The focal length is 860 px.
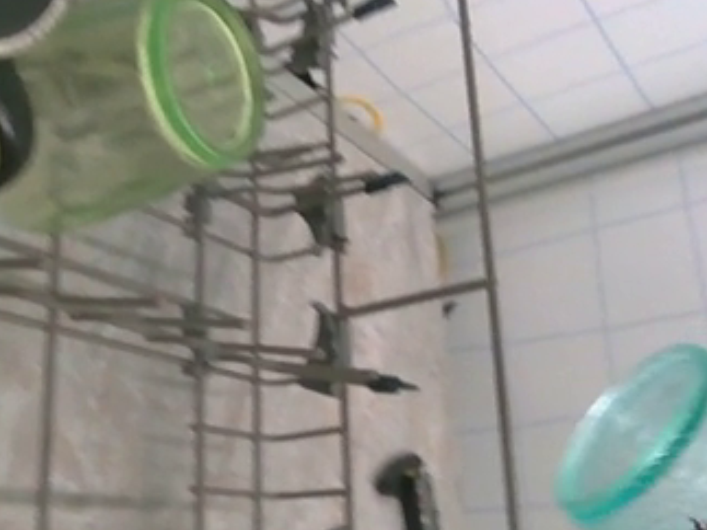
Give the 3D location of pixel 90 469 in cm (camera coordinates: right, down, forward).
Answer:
(-11.8, 9.2, 37.0)

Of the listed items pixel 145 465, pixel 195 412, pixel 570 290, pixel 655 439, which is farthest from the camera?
pixel 570 290

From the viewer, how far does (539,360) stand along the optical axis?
0.785 metres

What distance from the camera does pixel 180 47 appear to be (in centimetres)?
28.6

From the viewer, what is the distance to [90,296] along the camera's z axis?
39.0cm

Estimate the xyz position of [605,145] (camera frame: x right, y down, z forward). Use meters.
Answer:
(0.216, -0.103, 0.783)

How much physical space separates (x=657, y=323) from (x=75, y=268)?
52.4 cm

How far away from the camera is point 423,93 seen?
712 mm

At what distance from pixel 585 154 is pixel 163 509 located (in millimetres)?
530

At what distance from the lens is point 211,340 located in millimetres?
442

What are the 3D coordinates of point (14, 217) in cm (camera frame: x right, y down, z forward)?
(-13.3, -1.9, 32.4)

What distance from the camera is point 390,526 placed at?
592 millimetres

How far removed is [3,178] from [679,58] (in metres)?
0.585

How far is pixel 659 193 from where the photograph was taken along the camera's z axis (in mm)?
774

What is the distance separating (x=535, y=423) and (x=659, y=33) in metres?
0.332

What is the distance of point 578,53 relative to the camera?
0.677 meters

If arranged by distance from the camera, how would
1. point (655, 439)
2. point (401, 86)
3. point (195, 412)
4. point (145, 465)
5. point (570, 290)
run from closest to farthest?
point (655, 439), point (145, 465), point (195, 412), point (401, 86), point (570, 290)

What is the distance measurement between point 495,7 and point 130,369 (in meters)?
0.371

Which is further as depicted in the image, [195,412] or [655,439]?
[195,412]

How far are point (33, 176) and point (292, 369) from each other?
0.591ft

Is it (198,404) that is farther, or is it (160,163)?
(198,404)

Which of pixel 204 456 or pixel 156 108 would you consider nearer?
pixel 156 108

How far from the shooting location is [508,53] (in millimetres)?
672
